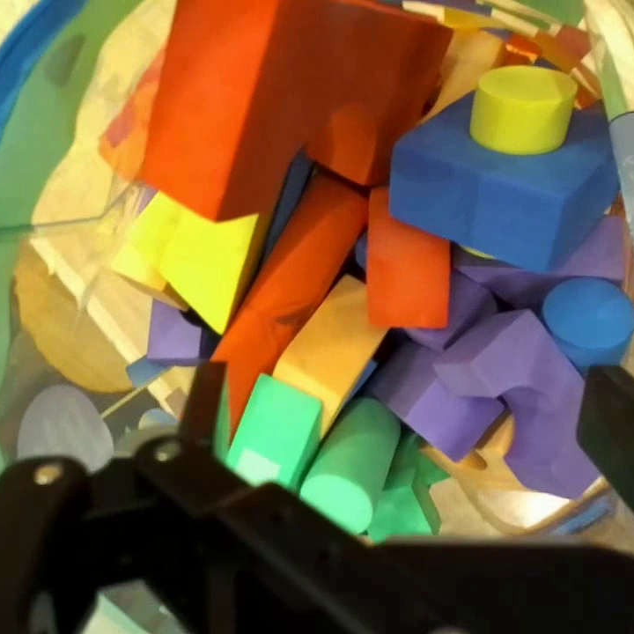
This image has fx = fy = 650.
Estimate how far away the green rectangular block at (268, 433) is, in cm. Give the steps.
Actual span ≈ 4.1 cm
Opposite edges: (240, 421), (314, 453)
Span in pixels = sqrt((314 - 240)^2 + (453 - 421)^2) = 81 px
Distance from the camera = focal length * actual span / span in pixels = 650 * 4.1 / 81 = 32.9 cm
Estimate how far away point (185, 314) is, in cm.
39.0
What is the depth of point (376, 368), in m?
0.37
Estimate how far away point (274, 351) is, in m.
0.34
